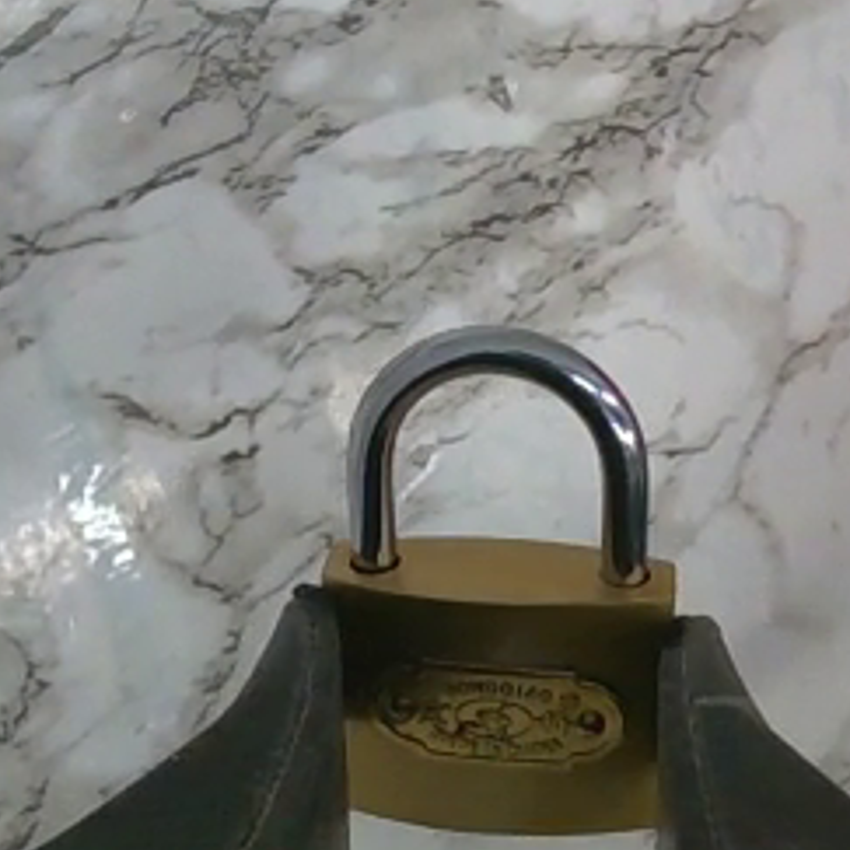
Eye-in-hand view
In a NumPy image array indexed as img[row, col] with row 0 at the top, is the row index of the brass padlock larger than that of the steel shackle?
yes

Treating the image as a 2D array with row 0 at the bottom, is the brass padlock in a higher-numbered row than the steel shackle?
no

